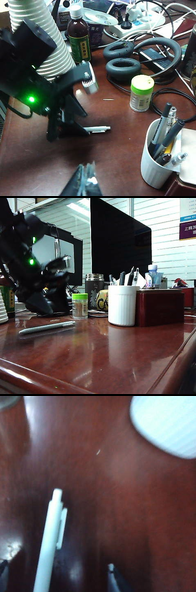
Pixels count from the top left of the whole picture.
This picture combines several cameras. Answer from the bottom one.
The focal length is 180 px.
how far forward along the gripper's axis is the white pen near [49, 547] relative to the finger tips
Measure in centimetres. 2.0cm
